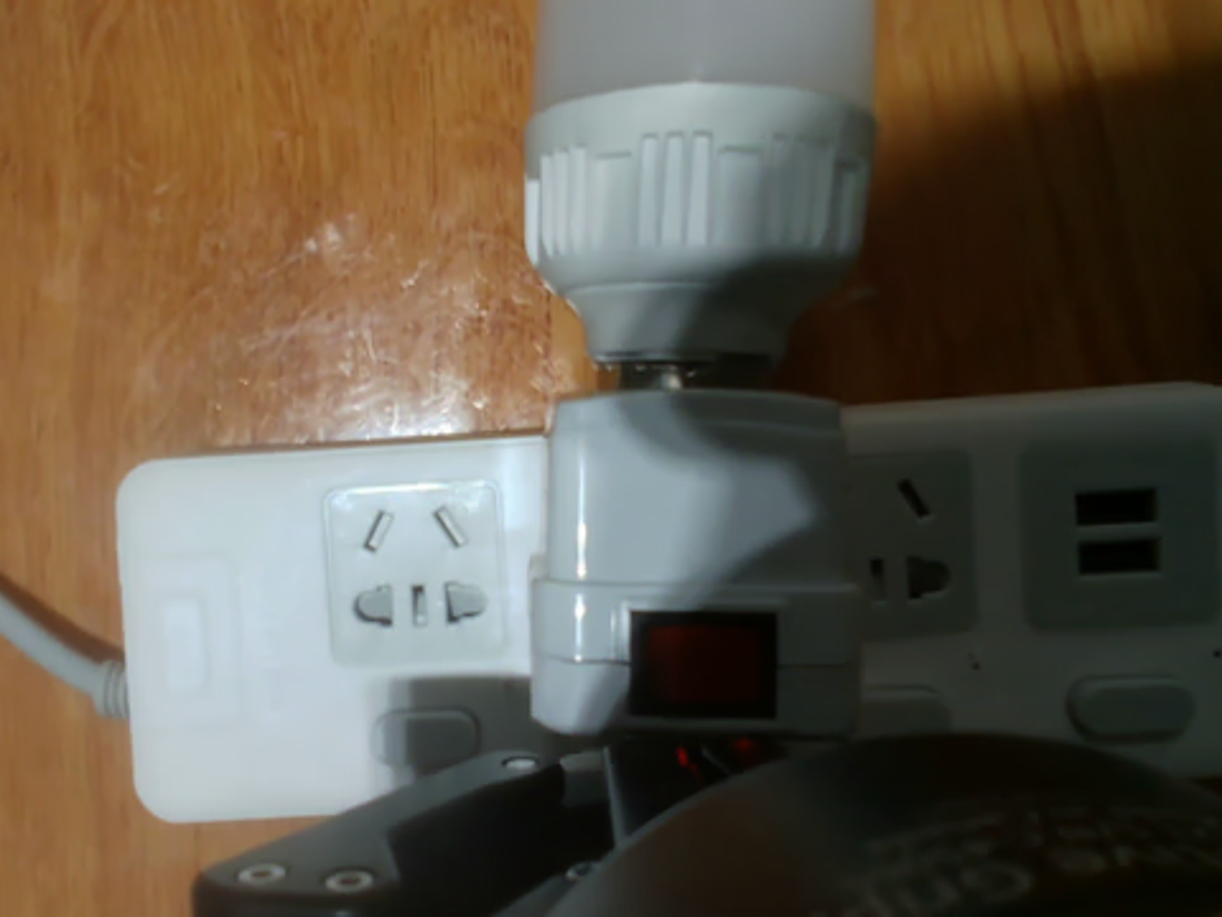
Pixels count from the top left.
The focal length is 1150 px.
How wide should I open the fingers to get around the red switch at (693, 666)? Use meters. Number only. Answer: 0.018
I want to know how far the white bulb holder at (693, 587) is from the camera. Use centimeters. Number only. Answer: 15.0
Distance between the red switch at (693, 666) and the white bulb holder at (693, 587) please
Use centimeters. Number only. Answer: 1.0
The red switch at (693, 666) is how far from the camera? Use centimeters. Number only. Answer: 14.9
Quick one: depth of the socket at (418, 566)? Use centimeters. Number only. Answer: 21.8
